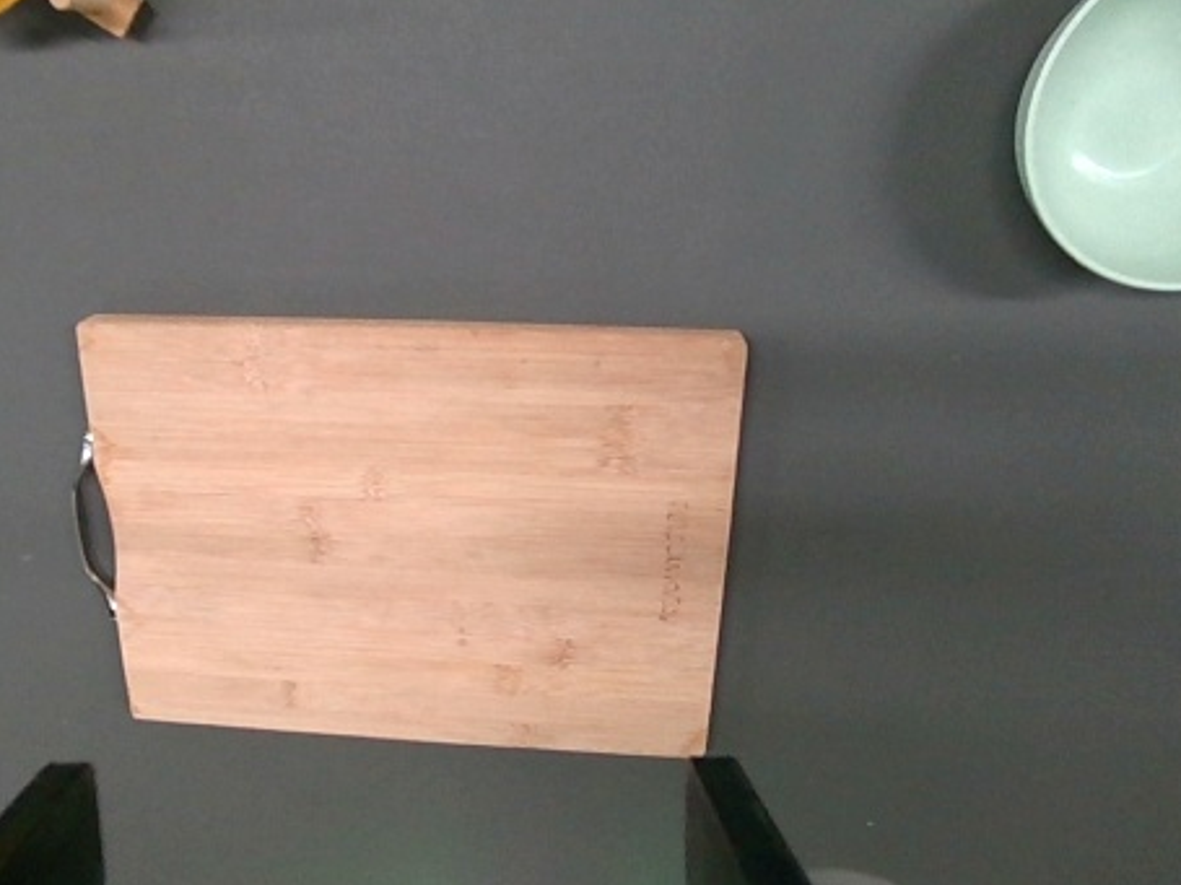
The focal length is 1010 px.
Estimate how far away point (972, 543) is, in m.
0.51
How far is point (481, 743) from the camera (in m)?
0.56
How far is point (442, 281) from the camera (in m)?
0.49
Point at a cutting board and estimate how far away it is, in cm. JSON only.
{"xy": [413, 530], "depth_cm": 52.2}
